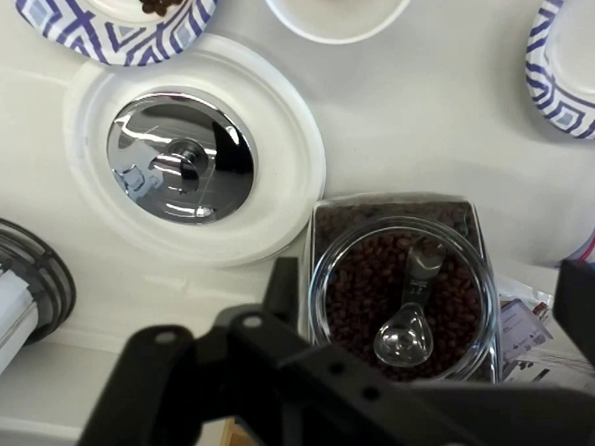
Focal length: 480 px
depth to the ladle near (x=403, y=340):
32.9 centimeters
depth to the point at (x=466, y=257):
33.6 centimeters
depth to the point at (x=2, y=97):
42.9 centimeters
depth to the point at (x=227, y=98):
41.1 centimeters
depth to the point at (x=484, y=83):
38.3 centimeters
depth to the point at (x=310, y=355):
9.5 centimeters
